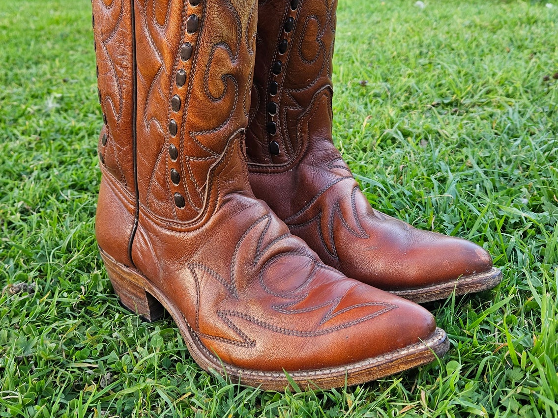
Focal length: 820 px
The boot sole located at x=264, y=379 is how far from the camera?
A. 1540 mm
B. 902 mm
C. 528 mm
C. 528 mm
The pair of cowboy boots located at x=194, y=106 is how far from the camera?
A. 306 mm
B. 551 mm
B. 551 mm
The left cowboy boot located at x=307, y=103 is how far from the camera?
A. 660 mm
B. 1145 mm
A. 660 mm
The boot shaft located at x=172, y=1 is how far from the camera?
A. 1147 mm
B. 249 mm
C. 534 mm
C. 534 mm
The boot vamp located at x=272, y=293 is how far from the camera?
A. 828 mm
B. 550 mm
B. 550 mm
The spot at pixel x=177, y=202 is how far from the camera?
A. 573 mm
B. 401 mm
A. 573 mm
